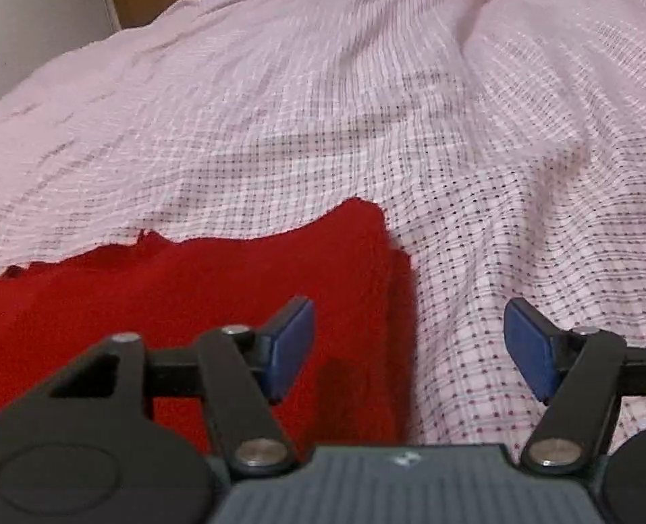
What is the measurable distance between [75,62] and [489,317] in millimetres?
1292

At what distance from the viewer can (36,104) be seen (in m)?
0.865

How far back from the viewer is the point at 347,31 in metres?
0.606

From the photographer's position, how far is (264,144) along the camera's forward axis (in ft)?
1.249

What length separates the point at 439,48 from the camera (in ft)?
1.504

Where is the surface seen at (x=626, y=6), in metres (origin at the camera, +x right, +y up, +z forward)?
(0.319, 0.269, 0.417)

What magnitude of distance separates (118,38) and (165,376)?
1.414 m

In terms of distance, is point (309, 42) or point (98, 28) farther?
point (98, 28)

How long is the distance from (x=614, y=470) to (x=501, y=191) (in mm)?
226

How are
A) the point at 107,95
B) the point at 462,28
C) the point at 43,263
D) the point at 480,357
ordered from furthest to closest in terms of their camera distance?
the point at 107,95 > the point at 462,28 > the point at 43,263 > the point at 480,357

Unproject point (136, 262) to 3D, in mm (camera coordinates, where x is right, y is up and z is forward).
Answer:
(-120, -3, 309)

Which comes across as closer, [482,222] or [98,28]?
[482,222]

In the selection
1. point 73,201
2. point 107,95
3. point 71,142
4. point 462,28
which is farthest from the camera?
point 107,95

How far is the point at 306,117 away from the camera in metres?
0.423

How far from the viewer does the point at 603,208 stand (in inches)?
9.46

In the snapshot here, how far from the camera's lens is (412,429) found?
0.174m

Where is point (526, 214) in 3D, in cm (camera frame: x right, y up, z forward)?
(10.3, 2.3, 24.3)

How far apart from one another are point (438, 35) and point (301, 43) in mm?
201

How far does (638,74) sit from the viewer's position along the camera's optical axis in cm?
33.2

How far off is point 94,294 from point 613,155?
1.040 feet

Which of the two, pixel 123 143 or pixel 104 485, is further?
pixel 123 143

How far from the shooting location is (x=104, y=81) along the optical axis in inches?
32.13

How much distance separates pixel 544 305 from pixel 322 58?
41.3 centimetres
